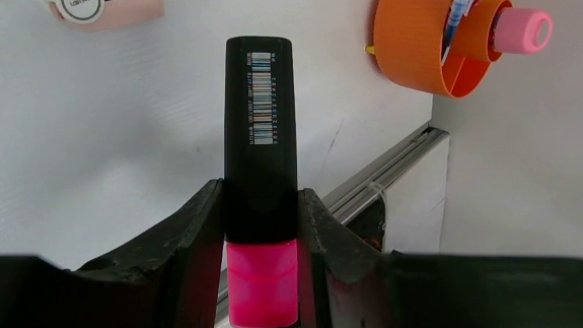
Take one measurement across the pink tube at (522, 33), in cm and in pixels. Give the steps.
True size ≈ 4.1 cm
Edge pixels: (522, 53), (524, 8)
Size in the image = √((524 − 522)² + (53 − 8)²) = 45 px
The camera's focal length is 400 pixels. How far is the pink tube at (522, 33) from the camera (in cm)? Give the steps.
Depth = focal length × true size / size in the image = 400 × 4.1 / 45 = 36.4 cm
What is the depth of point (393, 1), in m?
0.41
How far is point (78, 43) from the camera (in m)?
0.25
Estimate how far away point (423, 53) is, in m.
0.39
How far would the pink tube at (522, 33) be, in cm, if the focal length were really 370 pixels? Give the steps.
Depth = focal length × true size / size in the image = 370 × 4.1 / 45 = 33.7 cm
